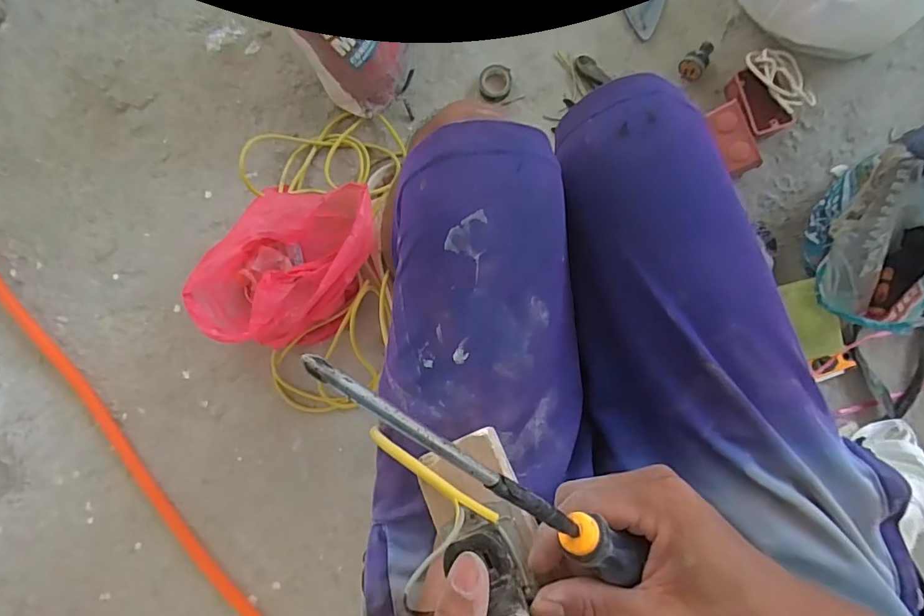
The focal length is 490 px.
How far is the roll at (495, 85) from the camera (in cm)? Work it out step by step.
Edges: (495, 64), (495, 102)
Actual size ≈ 6.2 cm
Size in the image = 102 - 64 = 38 px
Depth = focal length * actual size / size in the image = 490 * 6.2 / 38 = 79.9 cm
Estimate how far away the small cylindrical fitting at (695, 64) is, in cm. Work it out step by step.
Edges: (712, 42), (681, 78)
Actual size ≈ 7.2 cm
Size in the image = sqrt((712 - 681)^2 + (78 - 42)^2) = 48 px
Depth = focal length * actual size / size in the image = 490 * 7.2 / 48 = 73.5 cm
